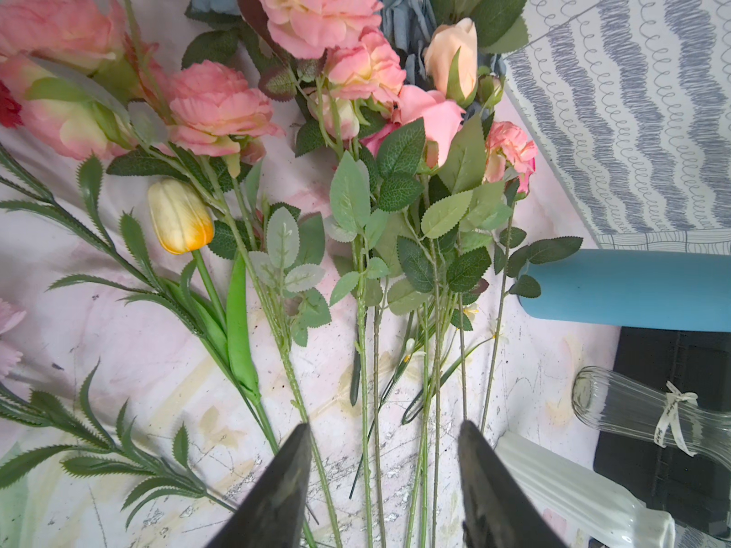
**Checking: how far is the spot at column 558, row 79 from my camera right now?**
That's 40.1 cm.

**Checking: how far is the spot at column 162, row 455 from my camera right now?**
That's 22.4 cm.

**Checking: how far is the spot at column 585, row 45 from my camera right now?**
That's 35.4 cm.

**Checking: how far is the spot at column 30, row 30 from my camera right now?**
That's 13.3 cm.

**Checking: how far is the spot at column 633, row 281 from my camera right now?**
That's 32.2 cm.

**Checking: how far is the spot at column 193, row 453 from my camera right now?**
That's 23.4 cm.

